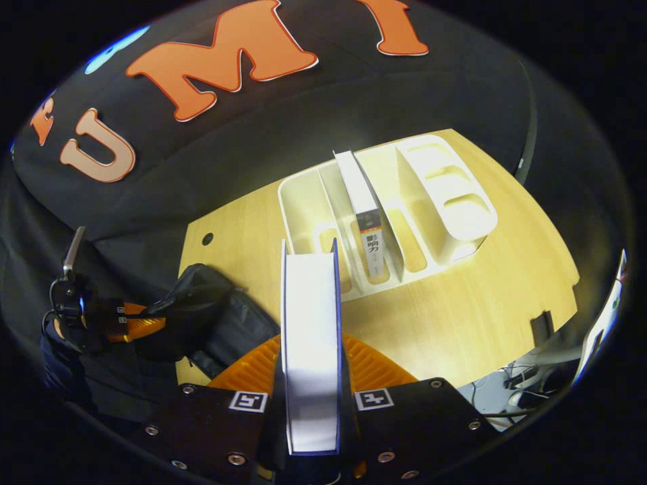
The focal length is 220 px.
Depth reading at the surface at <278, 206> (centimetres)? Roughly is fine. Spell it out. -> sixty-five centimetres
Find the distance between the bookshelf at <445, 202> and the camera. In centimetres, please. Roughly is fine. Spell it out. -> thirty-two centimetres
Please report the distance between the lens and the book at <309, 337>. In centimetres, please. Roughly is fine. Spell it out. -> eleven centimetres
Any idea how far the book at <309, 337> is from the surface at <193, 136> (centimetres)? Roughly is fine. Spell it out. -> fifty-nine centimetres
